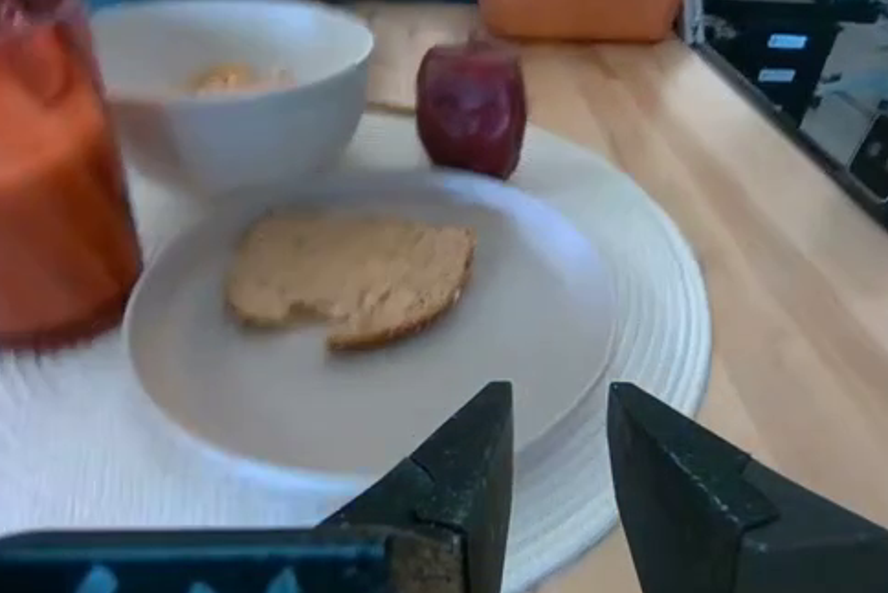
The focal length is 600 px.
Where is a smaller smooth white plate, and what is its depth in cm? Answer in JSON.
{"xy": [309, 413], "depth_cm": 20.5}
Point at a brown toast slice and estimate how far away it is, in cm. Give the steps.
Position in the image: (362, 272)
Edges: (229, 273), (461, 291)
Size in pixels = sqrt((461 - 229)^2 + (291 - 273)^2) = 233 px
Real size ≈ 9.8 cm
Depth = focal length * real size / size in pixels = 600 * 9.8 / 233 = 25.2 cm
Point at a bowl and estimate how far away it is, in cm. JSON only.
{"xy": [215, 142], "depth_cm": 25.9}
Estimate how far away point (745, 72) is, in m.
0.724
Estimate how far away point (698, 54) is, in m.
0.569
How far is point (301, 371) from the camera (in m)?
0.219
